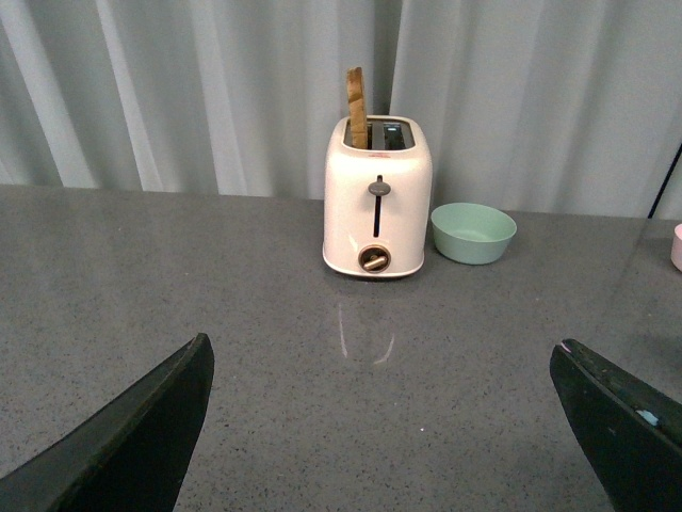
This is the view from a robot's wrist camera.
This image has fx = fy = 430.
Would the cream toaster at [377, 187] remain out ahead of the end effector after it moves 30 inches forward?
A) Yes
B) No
B
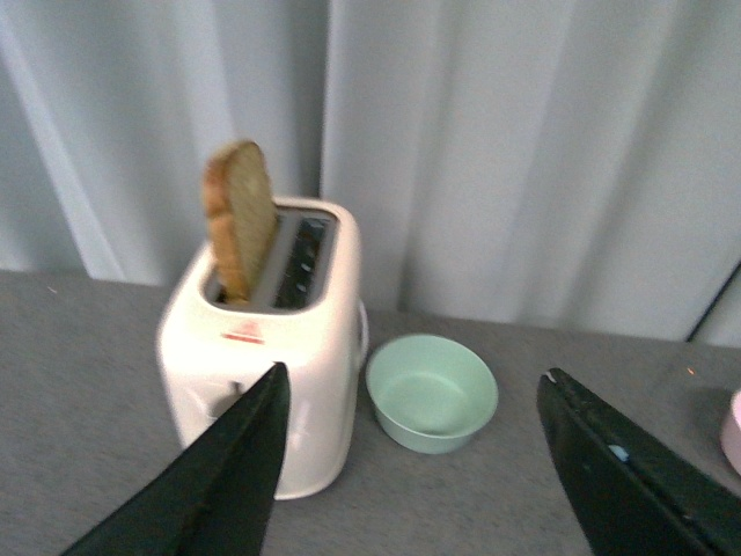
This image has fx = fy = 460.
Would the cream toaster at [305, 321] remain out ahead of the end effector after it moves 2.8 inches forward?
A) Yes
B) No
A
